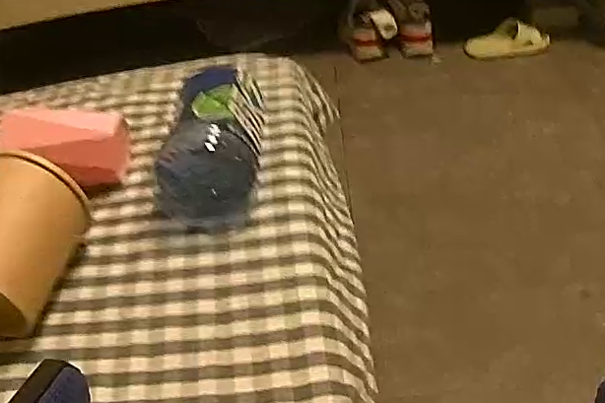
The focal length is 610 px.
Question: To reach the blue bottle, does the brown paper cup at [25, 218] need to go left or right, judging by the image?
[a] left [b] right
Answer: [b]

Question: In terms of width, is the blue bottle larger than 4 cm?
[a] No [b] Yes
Answer: [b]

Question: Left or right: which way does the blue bottle travel to reach the pink box at [85, 142] in this shot?
[a] right [b] left
Answer: [b]

Question: Tell me if the pink box at [85, 142] is up or down from the brown paper cup in this photo.
[a] up [b] down
Answer: [a]

Question: Compared to the blue bottle, is the brown paper cup down or up on screen?
[a] up [b] down
Answer: [b]

